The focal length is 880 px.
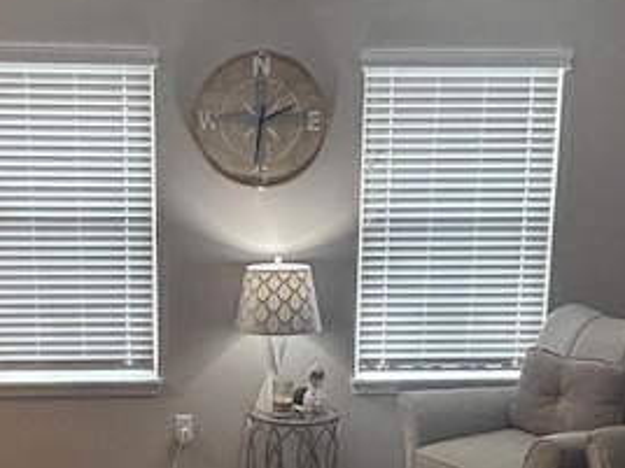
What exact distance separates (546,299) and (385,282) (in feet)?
2.58

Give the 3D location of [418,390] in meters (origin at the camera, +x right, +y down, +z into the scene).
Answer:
(0.50, 0.75, 4.21)

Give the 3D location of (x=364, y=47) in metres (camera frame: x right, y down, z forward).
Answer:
(0.22, -0.82, 4.15)

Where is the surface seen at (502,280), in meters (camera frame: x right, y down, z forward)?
(0.90, 0.24, 4.32)

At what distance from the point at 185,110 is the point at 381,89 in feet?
2.93

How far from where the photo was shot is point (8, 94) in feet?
12.9

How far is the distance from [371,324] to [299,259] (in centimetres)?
47

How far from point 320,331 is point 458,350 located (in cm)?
70

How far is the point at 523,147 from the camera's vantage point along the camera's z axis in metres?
4.29

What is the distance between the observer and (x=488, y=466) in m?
3.37

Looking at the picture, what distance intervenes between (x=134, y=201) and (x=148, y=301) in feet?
1.53

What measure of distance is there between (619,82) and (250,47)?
1.70m

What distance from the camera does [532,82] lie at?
14.0ft

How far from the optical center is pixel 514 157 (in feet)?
14.1

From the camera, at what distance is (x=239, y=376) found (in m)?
4.13

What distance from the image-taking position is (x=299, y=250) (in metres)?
4.15

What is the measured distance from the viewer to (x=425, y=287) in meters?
4.27

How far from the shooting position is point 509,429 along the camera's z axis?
12.6 ft
